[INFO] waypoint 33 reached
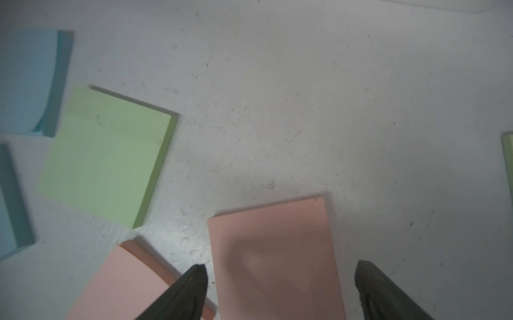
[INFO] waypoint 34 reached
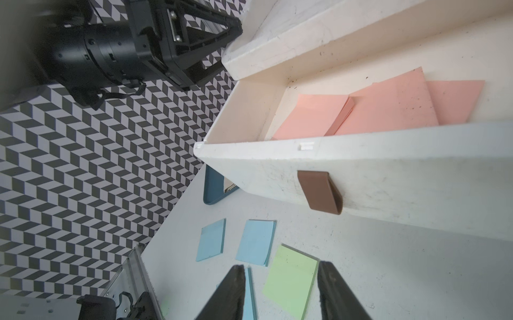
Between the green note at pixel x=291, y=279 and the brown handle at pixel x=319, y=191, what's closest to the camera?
The brown handle is in front.
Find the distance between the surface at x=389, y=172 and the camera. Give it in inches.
The surface at x=389, y=172 sits about 3.2 in away.
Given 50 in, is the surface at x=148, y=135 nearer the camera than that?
Yes
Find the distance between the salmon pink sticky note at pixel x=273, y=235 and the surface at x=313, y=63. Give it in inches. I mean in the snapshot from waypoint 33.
Close to 4.6 in.
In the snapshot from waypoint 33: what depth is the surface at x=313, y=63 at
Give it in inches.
Estimated at 5.1 in.
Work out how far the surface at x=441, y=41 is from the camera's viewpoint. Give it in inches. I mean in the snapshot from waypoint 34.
It's 5.7 in away.
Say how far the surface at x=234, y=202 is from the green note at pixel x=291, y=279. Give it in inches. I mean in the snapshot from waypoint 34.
My estimate is 8.6 in.
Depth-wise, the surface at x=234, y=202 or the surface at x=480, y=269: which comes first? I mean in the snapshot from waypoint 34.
The surface at x=480, y=269 sits closer.
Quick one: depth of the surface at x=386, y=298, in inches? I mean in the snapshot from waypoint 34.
Its depth is about 8.4 in.
